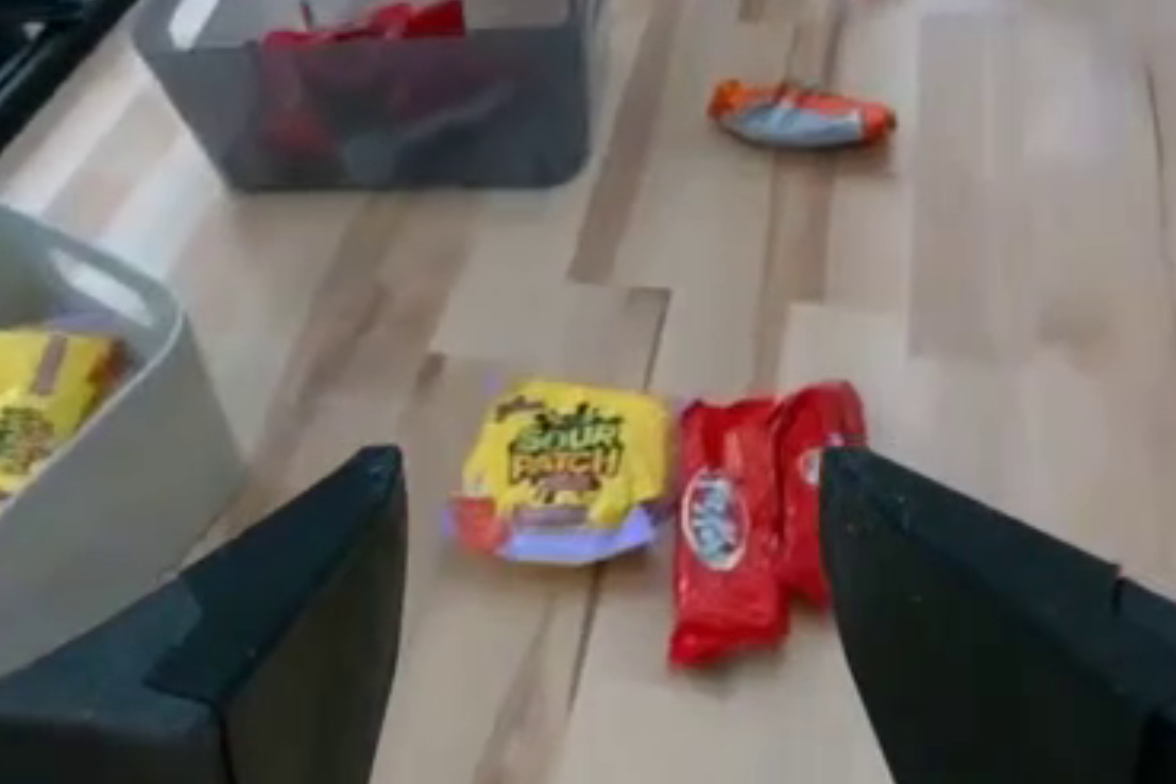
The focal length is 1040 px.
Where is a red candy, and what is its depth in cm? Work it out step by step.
Pixel: (728, 517)
Endpoints: (680, 532), (779, 532)
Apparent size = 779 - 680 = 99 px
True size: about 3.0 cm
Distance = focal length * true size / apparent size = 1040 * 3.0 / 99 = 31.5 cm
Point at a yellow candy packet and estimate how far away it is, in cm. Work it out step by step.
Pixel: (565, 470)
Endpoints: (467, 461), (666, 489)
Apparent size = sqrt((666 - 467)^2 + (489 - 461)^2) = 201 px
True size: about 6.7 cm
Distance = focal length * true size / apparent size = 1040 * 6.7 / 201 = 34.7 cm
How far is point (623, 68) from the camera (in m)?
0.503
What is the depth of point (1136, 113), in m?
0.430
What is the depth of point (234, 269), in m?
0.446
